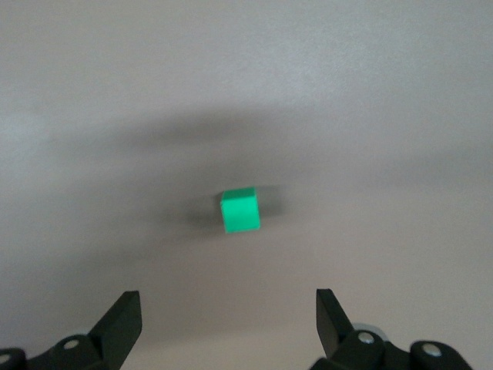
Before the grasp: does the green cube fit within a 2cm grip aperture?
no
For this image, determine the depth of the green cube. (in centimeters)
29.6
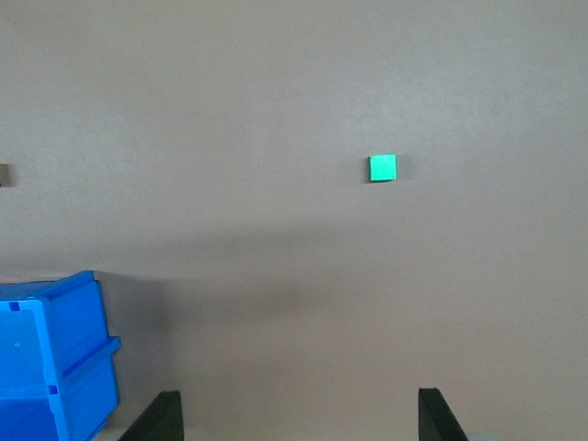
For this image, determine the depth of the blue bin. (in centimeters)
52.1
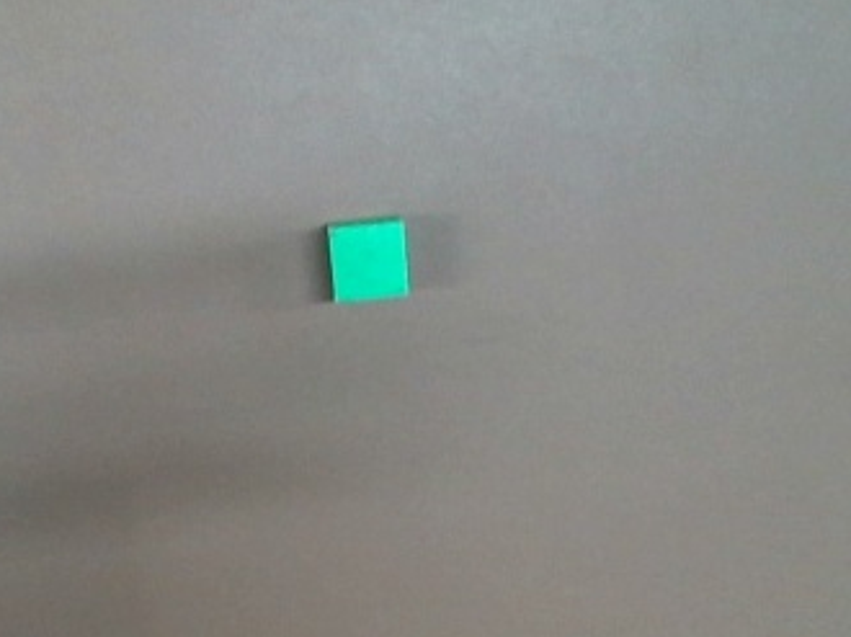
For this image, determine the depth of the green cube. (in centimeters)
46.3
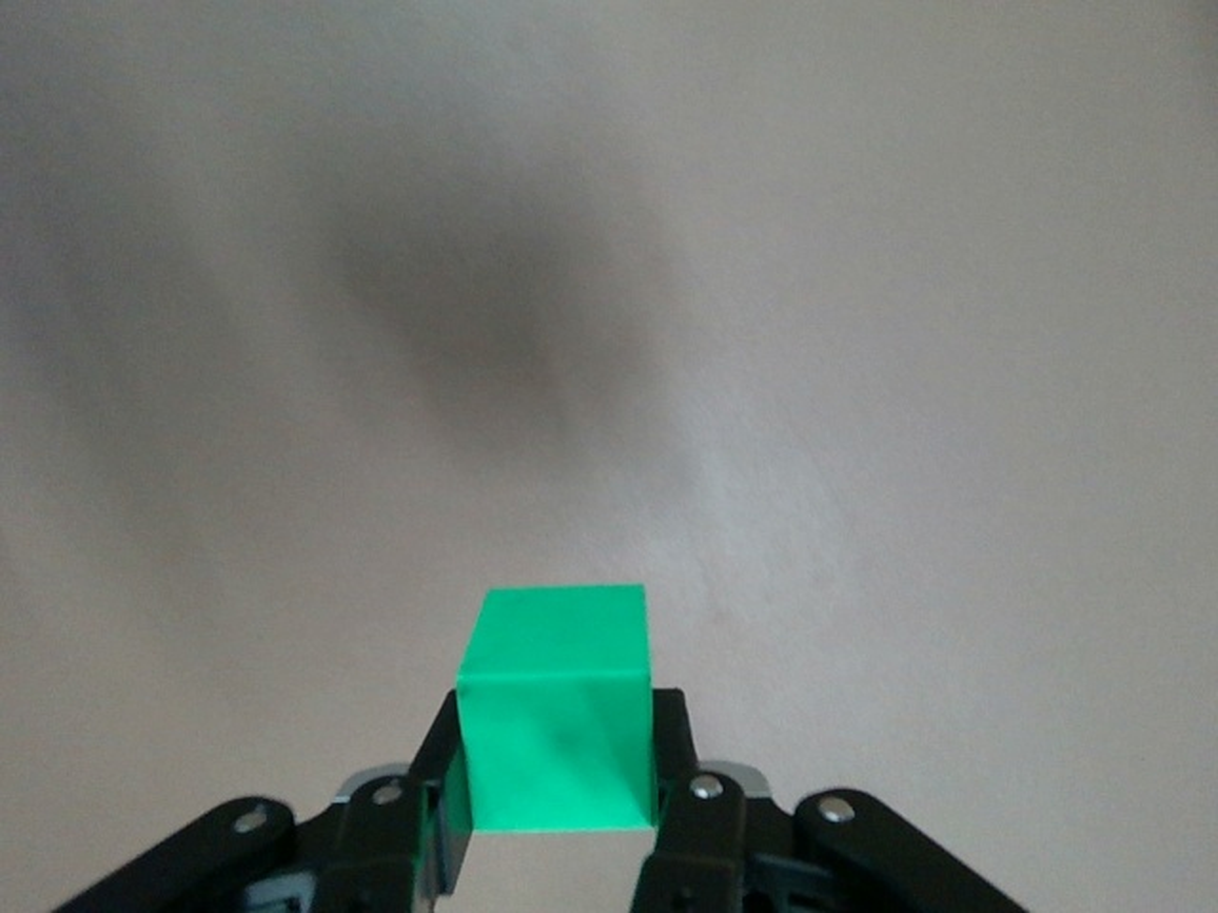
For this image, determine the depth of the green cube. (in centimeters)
12.9
